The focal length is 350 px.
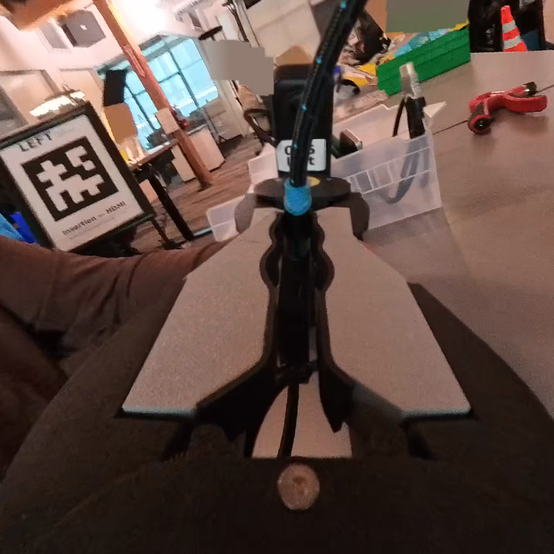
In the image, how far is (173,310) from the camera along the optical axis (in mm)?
88

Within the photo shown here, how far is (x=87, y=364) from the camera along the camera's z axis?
0.250 ft

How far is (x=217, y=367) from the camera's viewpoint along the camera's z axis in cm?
7.4

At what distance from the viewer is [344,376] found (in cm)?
7.1

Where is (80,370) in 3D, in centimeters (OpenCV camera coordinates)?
(-3.9, 1.8, 7.5)

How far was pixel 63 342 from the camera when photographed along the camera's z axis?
44.9 centimetres

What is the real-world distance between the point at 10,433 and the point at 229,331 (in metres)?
0.42

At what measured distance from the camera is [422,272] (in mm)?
317

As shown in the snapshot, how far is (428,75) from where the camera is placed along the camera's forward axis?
1.03m

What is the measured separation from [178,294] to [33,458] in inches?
1.71

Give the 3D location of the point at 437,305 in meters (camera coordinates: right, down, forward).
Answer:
(0.041, 0.007, 0.086)

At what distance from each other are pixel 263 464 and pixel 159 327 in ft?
0.14

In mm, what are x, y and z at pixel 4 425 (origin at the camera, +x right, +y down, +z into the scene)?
(-271, 145, 382)

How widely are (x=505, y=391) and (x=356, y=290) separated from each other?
39mm

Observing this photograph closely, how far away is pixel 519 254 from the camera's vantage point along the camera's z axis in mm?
280

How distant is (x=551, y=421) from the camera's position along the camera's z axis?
62 millimetres
